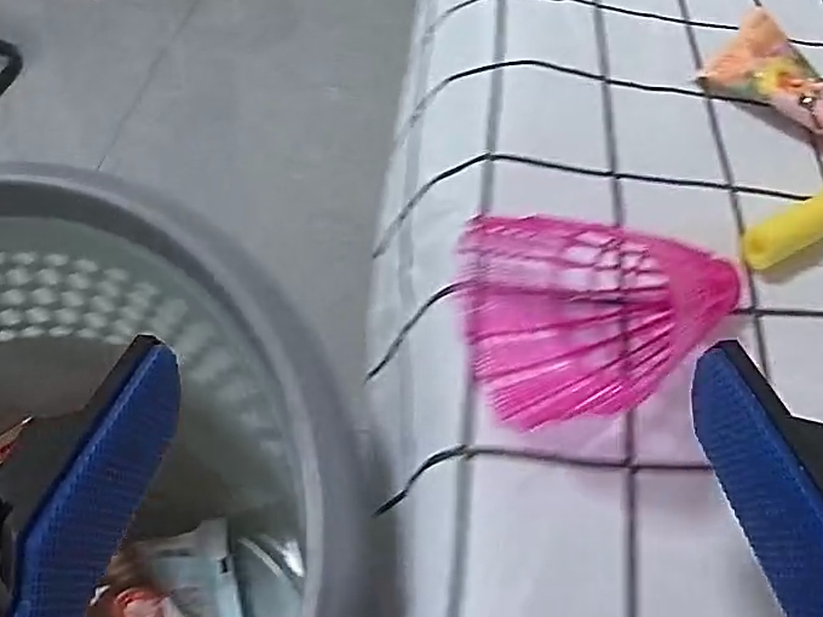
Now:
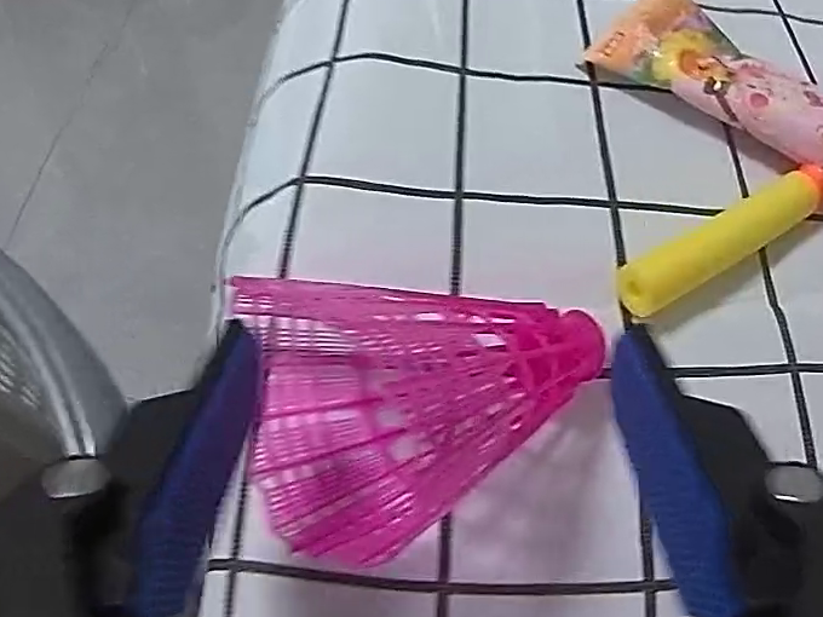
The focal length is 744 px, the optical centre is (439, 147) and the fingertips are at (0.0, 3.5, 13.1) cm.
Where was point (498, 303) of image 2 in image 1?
[662, 250]
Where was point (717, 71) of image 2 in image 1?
[806, 89]
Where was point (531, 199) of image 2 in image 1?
[669, 180]
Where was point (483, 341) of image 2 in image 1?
[650, 281]
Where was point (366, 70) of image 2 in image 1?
[528, 74]
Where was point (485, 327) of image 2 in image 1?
[652, 269]
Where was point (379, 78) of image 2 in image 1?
[540, 80]
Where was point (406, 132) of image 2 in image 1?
[567, 124]
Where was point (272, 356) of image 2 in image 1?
[487, 287]
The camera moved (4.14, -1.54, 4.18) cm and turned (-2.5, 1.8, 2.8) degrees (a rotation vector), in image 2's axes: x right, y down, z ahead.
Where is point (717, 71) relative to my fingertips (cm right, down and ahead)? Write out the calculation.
In image 1: (806, 89)
Lens distortion: too large to triangulate
Depth by eye ≈ 19.6 cm
Right of the camera ≈ 7.7 cm
Down from the camera ≈ -2.1 cm
Offset = (right, down, depth) − fingertips = (7.7, -2.1, 19.6) − (0.0, 3.5, 13.1) = (7.7, -5.6, 6.5) cm
Between the fingers? no
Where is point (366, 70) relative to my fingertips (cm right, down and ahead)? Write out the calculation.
In image 1: (528, 74)
Lens distortion: small
Without the rotation = (528, 74) rotated by (2.5, -1.8, -2.8) degrees = (500, 38)
Parallax in x = 500 − 366 = 134 px
Pixels from centre = 500 − 439 = 61 px
Depth = (focal length × move right − pixels from centre × move ahead) / parallax = (744 × 4.14 − 61 × 4.18) / 134 = (3080.16 − 254.98) / 134 = 2825.18 / 134 = 21.1 cm
Right of the camera = (x − centre x) × depth / focal length = (366 − 439) × 21.1 / 744 = -2.1 cm
Down from the camera = (y − centre y) × depth / focal length = (70 − 147) × 21.1 / 744 = -2.2 cm
Offset = (right, down, depth) − fingertips = (-2.1, -2.2, 21.1) − (0.0, 3.5, 13.1) = (-2.1, -5.7, 8.0) cm
Between the fingers? no
